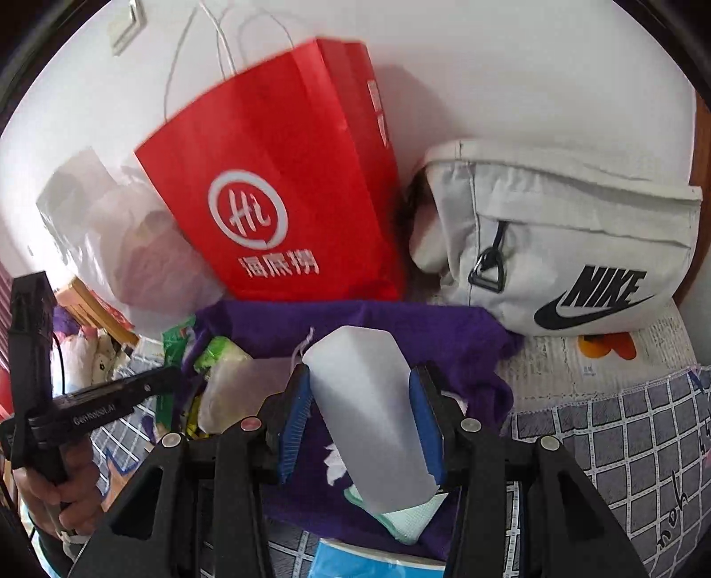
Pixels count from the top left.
<question>Which has the lower depth value, the white pack seen at (369, 414) or the red bag seen at (276, 178)?
Options: the white pack | the red bag</question>
<answer>the white pack</answer>
<question>Does the spot at (373, 295) lie farther from the camera than the spot at (360, 144)?
Options: No | Yes</question>
<answer>Yes</answer>
<question>the spot at (448, 511) further from lens than the spot at (505, 310)
Options: No | Yes</question>
<answer>No</answer>
<question>How far does the camera sit from the spot at (466, 457)?
Options: 1.2 in | 2.5 in</question>
<answer>2.5 in</answer>
<question>If I'm looking through this camera, how far away is the spot at (566, 308)?
Options: 4.9 in | 7.5 in | 2.1 in | 3.2 in</question>
<answer>7.5 in</answer>
